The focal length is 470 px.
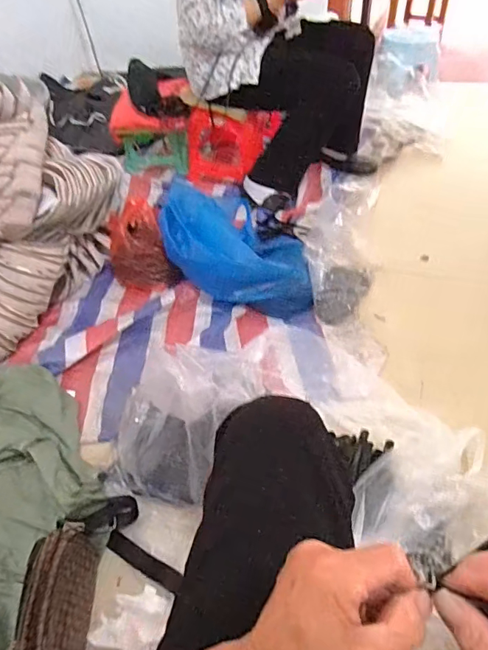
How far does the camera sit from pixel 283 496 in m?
0.491

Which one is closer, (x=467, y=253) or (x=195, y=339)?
(x=195, y=339)

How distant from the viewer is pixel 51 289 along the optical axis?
123.1cm

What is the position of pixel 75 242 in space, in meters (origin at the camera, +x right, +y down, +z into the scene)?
(-0.485, -0.237, 1.345)

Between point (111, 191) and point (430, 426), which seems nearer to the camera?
point (430, 426)

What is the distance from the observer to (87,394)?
43.97 inches

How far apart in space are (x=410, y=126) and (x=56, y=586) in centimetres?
187.6

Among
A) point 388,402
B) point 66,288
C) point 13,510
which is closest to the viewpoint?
point 13,510

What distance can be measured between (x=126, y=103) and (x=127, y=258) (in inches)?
29.88

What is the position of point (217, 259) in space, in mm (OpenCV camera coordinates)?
(-67, -163, 1165)

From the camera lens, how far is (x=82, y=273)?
1361mm

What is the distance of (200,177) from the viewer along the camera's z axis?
5.524ft

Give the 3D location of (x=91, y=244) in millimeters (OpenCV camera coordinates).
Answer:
(-453, -239, 1382)

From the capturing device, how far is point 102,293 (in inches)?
53.42

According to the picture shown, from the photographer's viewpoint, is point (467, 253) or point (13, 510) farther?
point (467, 253)

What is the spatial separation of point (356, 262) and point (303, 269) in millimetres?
154

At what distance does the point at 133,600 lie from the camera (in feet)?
2.605

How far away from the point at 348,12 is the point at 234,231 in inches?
68.67

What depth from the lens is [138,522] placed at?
0.877 meters

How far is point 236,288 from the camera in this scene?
1.220 meters

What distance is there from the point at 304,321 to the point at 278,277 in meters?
0.134

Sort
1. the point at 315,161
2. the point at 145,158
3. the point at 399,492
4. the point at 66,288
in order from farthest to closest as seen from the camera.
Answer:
1. the point at 145,158
2. the point at 315,161
3. the point at 66,288
4. the point at 399,492

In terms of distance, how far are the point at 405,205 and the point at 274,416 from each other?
4.179 feet
